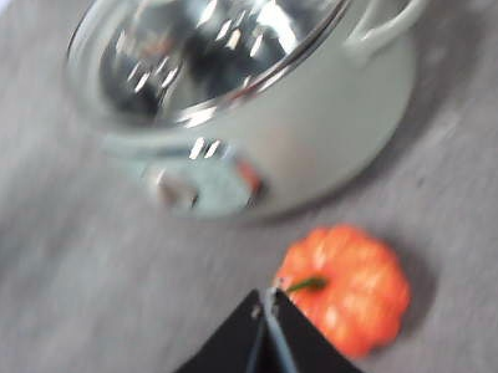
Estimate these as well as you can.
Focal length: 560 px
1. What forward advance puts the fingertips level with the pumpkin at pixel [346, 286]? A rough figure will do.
The pumpkin at pixel [346, 286] is 17 cm ahead.
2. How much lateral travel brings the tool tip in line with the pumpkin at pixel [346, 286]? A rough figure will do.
5 cm right, approximately.
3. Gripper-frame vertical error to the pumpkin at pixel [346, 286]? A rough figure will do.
Go 10 cm down.
